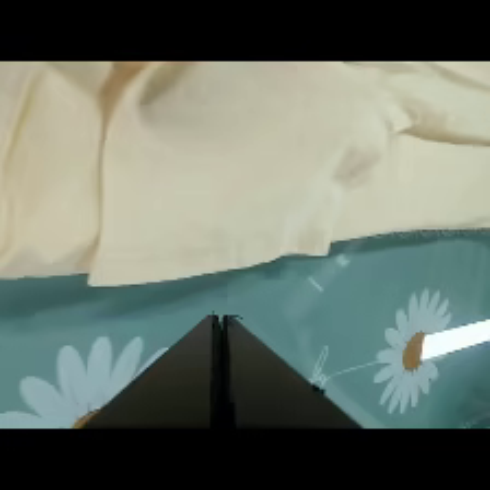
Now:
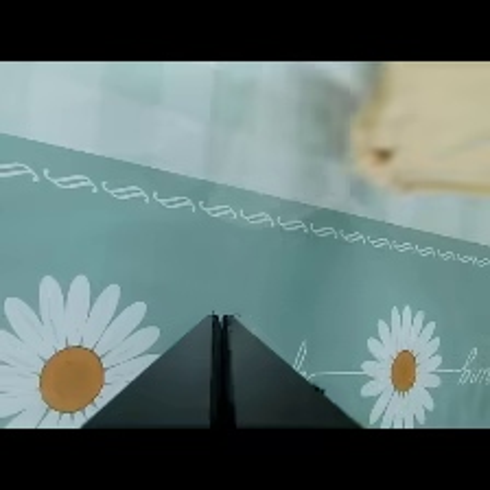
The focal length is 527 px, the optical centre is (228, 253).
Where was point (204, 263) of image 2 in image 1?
[228, 294]
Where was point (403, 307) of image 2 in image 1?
[422, 291]
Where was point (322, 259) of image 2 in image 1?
[348, 262]
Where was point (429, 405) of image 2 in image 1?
[435, 377]
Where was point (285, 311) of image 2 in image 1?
[308, 323]
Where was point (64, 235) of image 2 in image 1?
[79, 298]
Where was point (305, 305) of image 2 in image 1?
[327, 312]
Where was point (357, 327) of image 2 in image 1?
[376, 320]
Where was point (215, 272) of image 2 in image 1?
[239, 300]
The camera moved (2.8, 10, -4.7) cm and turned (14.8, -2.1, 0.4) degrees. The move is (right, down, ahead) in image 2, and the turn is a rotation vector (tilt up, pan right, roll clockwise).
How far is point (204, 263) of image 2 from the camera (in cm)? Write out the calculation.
In image 1: (228, 294)
Lens distortion: small
Without the rotation = (228, 294) rotated by (-14.8, 2.1, -0.4) degrees = (249, 437)
Parallax in y = 437 - 263 = 174 px
Pixels from centre = 437 - 253 = 184 px
Depth = (focal length * move down - pixels from centre * move ahead) / parallax = (527 * 10 - 184 * (-4.7)) / 174 = (5270 - (-864.8)) / 174 = 6134.8 / 174 = 35.3 cm
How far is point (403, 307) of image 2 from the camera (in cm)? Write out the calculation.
In image 1: (422, 291)
Lens distortion: small
Without the rotation = (422, 291) rotated by (-14.8, 2.1, -0.4) degrees = (456, 434)
Parallax in y = 434 - 307 = 127 px
Pixels from centre = 434 - 253 = 181 px
Depth = (focal length * move down - pixels from centre * move ahead) / parallax = (527 * 10 - 181 * (-4.7)) / 127 = (5270 - (-850.7)) / 127 = 6120.7 / 127 = 48.2 cm
